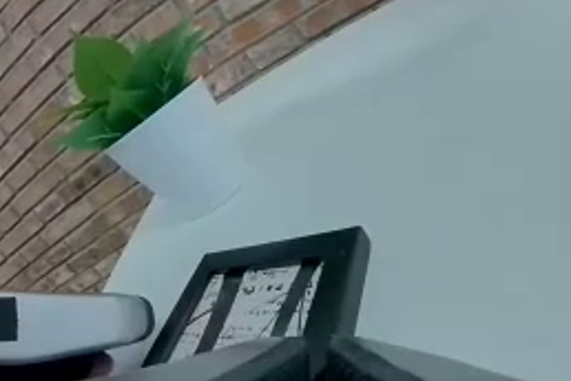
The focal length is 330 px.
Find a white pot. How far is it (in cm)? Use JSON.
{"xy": [178, 151], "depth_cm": 26.0}
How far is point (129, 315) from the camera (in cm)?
12.9
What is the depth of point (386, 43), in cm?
43.7
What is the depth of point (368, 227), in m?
0.179
